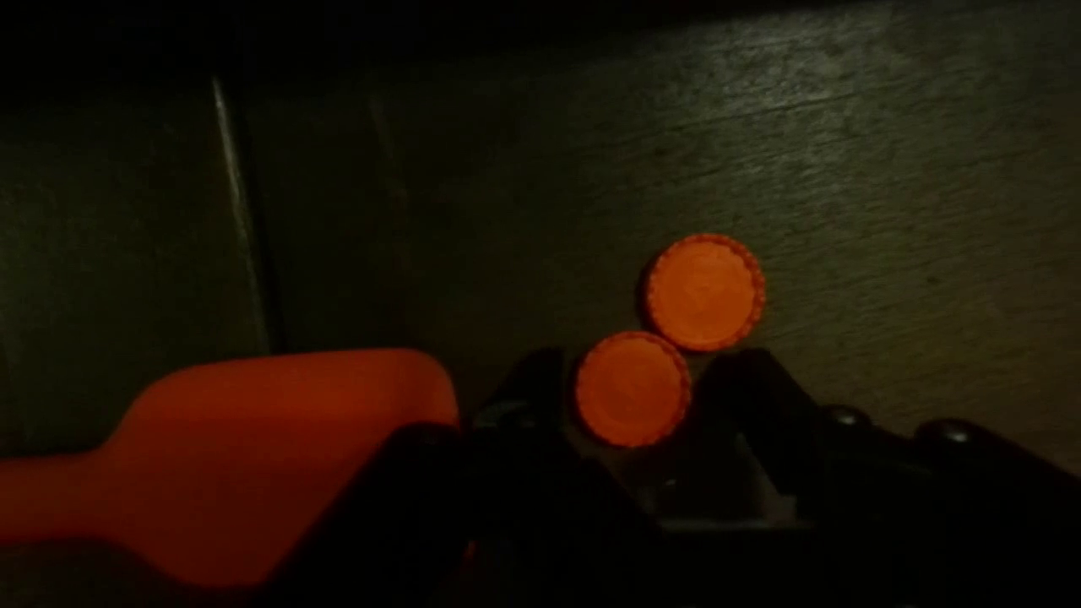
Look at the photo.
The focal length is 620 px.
Any idea how wide the round orange-red plastic-looking token at (632, 389) is? [m] Return JSON. -> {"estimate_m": 0.030}
